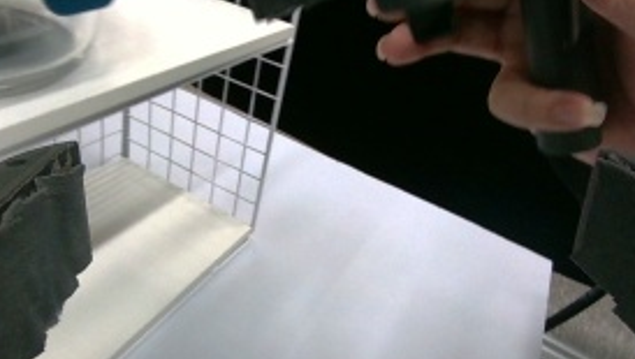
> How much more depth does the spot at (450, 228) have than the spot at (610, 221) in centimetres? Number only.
45.2
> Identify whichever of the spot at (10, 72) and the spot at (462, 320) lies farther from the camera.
spot at (462, 320)
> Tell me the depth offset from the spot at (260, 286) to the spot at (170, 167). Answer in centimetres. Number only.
6.4
